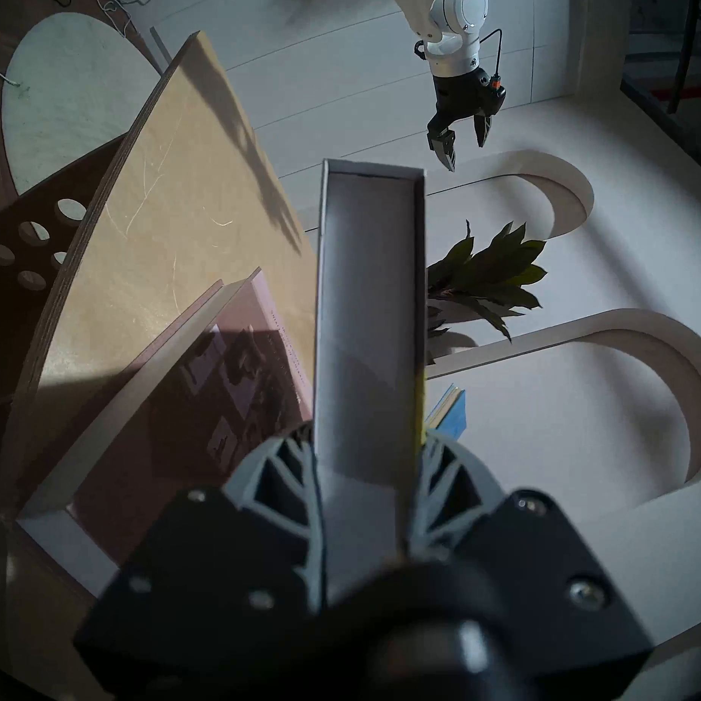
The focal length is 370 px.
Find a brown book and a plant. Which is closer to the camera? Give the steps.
Brown book: pixel (226, 385), depth ≈ 22.4 cm
Plant: pixel (491, 275), depth ≈ 146.0 cm
Comparison: 22.4 < 146.0
Answer: brown book
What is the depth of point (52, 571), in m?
0.113
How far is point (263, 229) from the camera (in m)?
0.527
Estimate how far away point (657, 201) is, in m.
1.811
